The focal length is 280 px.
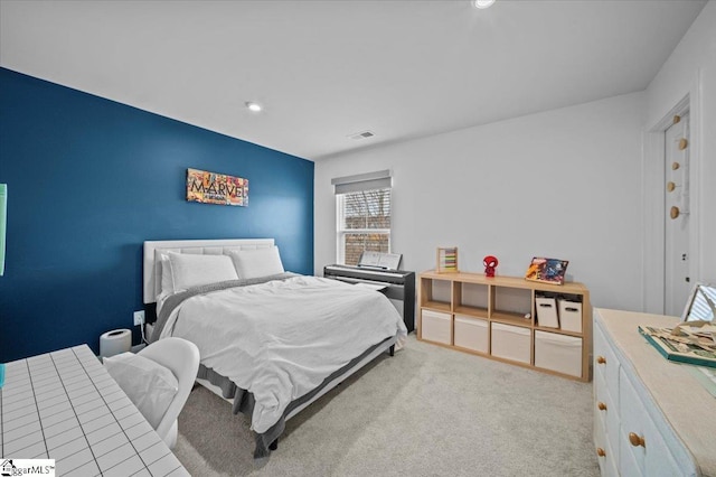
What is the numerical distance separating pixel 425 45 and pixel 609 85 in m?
1.73

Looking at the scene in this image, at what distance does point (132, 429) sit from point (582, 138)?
12.0ft

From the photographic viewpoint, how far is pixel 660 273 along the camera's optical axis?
2.30 metres

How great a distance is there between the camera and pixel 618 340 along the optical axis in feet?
3.84

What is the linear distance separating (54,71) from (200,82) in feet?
3.46

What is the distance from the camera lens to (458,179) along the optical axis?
132 inches

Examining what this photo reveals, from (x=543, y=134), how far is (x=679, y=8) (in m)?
1.32

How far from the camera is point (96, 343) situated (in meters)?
2.56

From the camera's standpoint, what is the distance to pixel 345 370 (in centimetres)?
210

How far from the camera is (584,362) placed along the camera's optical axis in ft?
7.70

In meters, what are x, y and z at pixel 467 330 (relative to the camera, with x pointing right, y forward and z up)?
(1.17, 2.95, -0.99)

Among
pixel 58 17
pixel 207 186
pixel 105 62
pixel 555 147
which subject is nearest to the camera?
pixel 58 17

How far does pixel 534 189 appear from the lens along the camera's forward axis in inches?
114

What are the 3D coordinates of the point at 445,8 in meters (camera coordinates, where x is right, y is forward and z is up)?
(0.49, 1.54, 1.29)

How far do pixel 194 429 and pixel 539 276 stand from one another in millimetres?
3107

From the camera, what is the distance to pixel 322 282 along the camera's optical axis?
3012mm

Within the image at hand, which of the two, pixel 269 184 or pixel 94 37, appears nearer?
pixel 94 37

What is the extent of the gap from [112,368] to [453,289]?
2.82 metres

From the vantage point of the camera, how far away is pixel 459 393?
2186 millimetres

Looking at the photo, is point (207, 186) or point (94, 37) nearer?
point (94, 37)

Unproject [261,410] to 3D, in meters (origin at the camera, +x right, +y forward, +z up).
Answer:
(-0.52, 1.48, -0.92)

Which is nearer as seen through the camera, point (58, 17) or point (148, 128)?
point (58, 17)

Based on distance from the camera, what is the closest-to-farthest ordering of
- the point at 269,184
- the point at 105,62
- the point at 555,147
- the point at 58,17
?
the point at 58,17, the point at 105,62, the point at 555,147, the point at 269,184
